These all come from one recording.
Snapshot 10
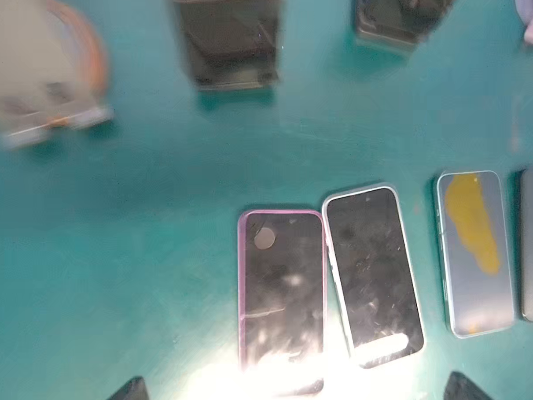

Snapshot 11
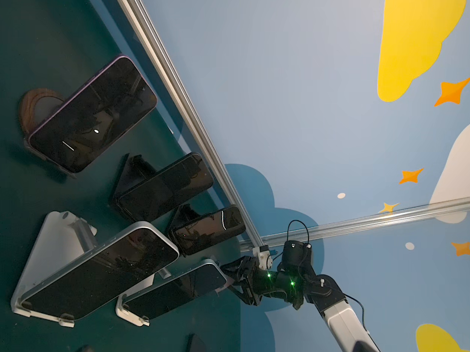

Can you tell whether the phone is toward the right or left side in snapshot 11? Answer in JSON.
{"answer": "left"}
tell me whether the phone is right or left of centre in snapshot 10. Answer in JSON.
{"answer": "right"}
